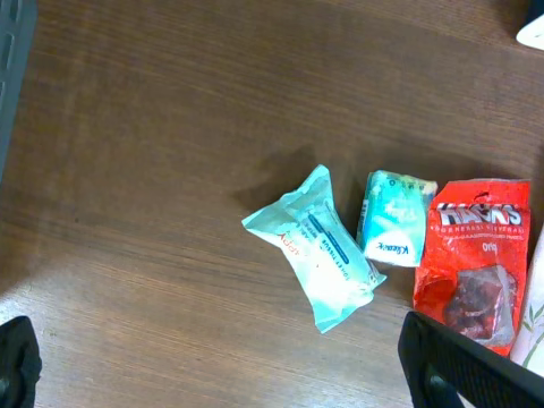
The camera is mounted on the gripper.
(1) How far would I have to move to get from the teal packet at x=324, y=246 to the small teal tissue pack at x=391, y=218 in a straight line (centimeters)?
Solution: Close to 6.5 centimeters.
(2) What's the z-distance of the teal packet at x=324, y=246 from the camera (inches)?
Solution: 11.7 inches.
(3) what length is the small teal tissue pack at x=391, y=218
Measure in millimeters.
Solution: I'd guess 76 millimeters.
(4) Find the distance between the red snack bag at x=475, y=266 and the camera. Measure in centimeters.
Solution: Maybe 29.9 centimeters.
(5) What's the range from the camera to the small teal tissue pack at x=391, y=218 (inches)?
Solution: Approximately 12.1 inches.
